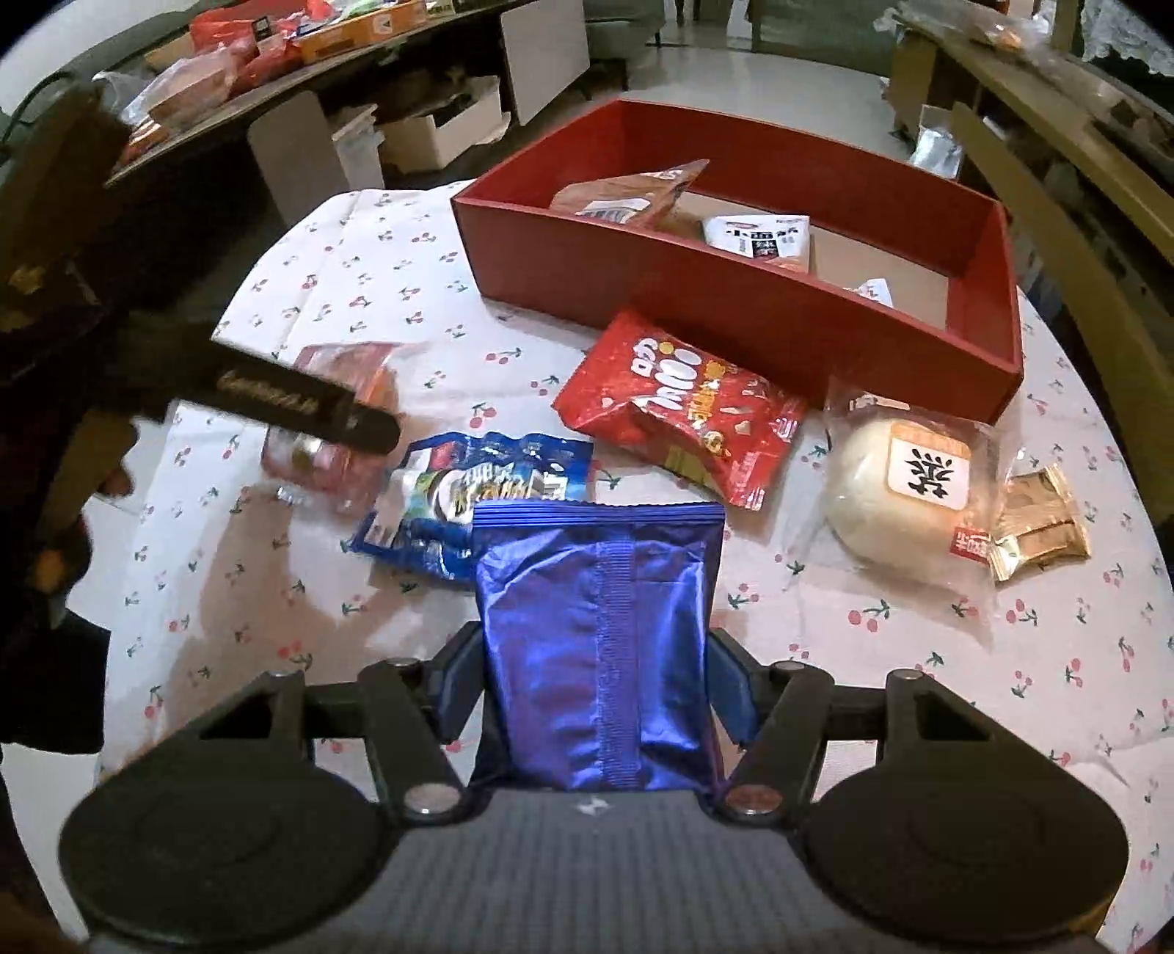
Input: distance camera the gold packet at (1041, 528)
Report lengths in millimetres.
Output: 192
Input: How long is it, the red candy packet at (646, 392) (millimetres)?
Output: 99
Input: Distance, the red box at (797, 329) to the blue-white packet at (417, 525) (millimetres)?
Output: 180
